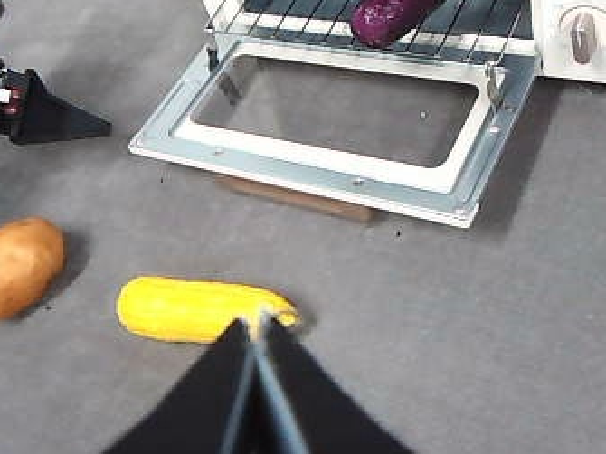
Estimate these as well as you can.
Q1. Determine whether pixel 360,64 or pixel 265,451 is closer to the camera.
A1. Pixel 265,451.

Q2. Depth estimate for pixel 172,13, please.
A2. 816 mm.

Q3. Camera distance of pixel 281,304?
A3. 546 mm.

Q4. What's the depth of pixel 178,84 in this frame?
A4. 684 mm.

